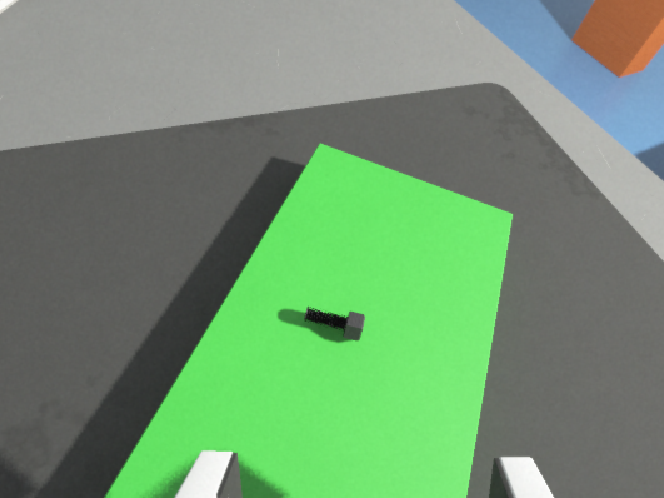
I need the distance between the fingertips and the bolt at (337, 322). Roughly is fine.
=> 8 cm.
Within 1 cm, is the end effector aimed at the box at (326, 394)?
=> Nope.
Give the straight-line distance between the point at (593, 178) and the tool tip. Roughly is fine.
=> 31 cm.
